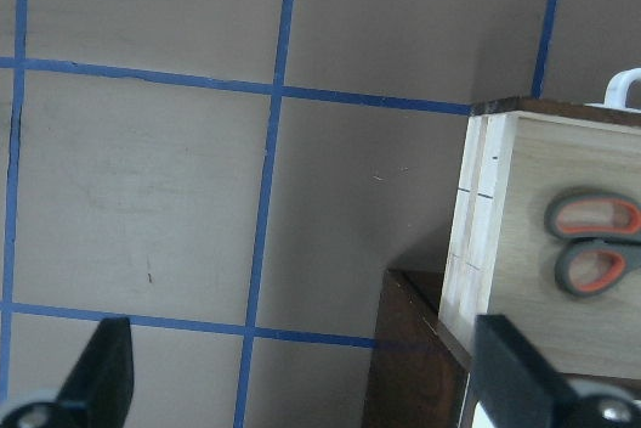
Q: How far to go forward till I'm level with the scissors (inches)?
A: 9.8 inches
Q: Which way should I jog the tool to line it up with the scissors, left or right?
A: Right
